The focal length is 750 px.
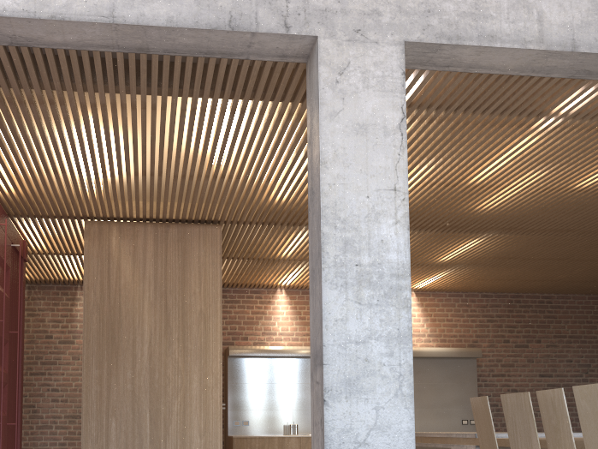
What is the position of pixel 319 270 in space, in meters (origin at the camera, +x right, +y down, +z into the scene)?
(0.12, 0.26, 4.37)

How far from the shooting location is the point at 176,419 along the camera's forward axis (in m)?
7.66

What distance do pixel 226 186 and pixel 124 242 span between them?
4.98 ft

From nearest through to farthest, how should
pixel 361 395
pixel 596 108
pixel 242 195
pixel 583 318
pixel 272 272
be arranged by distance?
pixel 361 395
pixel 596 108
pixel 242 195
pixel 272 272
pixel 583 318

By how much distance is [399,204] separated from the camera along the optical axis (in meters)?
4.52

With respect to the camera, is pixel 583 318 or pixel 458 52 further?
pixel 583 318

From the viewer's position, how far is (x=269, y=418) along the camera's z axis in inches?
446

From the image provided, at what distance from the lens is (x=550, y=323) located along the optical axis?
13157 mm

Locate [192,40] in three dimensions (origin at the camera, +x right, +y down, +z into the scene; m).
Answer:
(-0.64, -1.07, 4.68)

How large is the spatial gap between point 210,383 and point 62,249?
310 centimetres

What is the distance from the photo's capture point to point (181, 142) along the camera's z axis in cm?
620

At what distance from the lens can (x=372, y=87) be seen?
184 inches

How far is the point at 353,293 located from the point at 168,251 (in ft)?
13.7

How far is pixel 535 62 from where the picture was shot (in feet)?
16.8

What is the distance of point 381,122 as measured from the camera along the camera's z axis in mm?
4627

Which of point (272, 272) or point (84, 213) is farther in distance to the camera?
point (272, 272)

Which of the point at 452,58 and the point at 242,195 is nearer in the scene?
the point at 452,58

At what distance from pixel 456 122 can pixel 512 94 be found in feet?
1.67

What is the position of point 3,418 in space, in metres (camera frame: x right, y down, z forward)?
(-2.96, 1.91, 7.15)

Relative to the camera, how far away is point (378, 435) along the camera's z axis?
4.12 metres

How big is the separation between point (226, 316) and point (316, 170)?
7.79 meters

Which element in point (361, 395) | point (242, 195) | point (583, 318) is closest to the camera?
point (361, 395)

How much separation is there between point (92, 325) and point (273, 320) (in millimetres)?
4813
